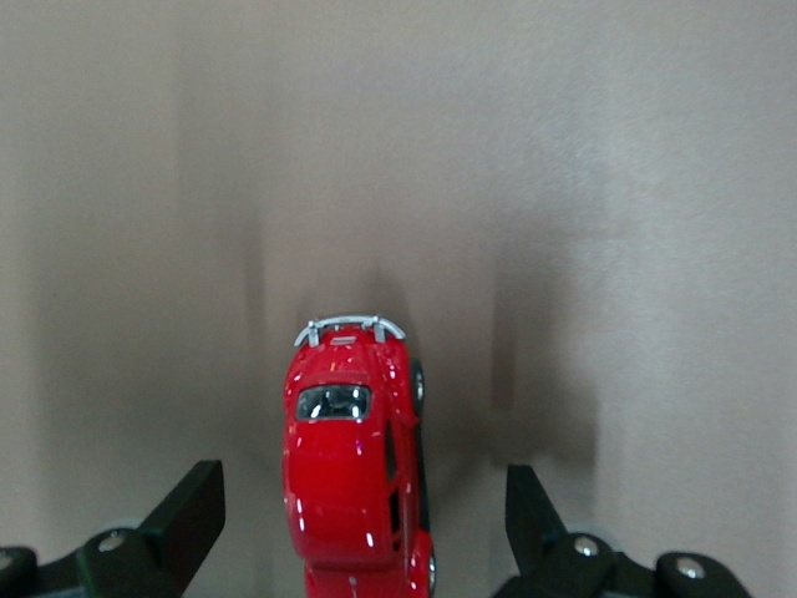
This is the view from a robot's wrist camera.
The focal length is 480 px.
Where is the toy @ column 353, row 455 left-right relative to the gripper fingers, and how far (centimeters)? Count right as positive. -0.3
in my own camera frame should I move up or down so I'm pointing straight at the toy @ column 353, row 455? up
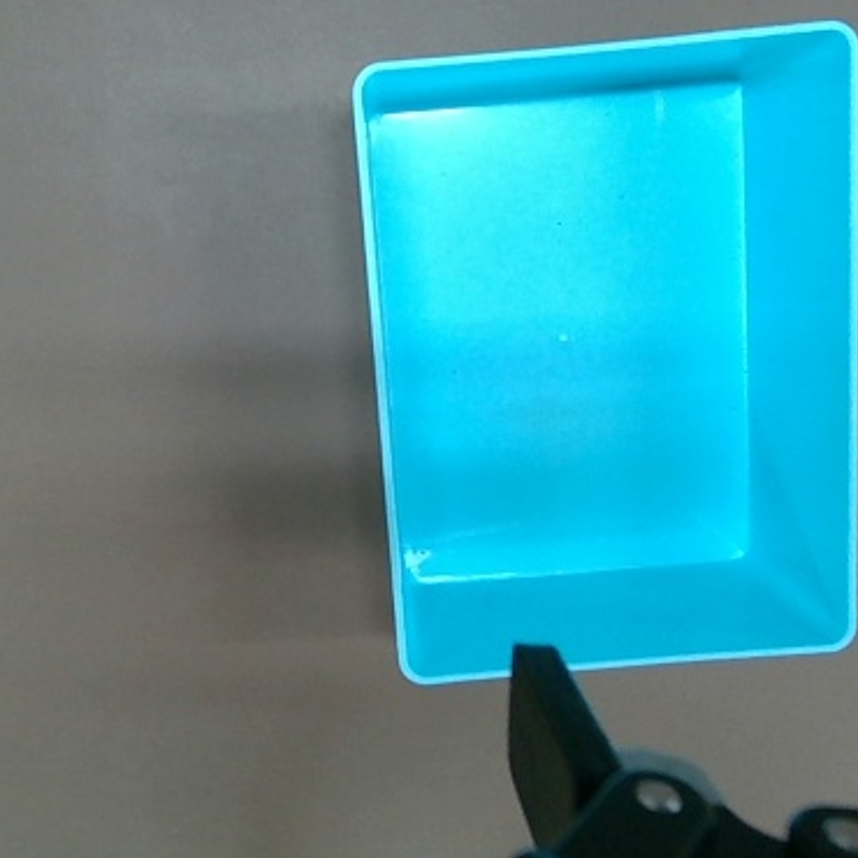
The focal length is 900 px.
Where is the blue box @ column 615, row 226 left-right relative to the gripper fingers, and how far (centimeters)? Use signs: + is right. 19.3
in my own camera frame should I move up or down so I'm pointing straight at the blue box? up
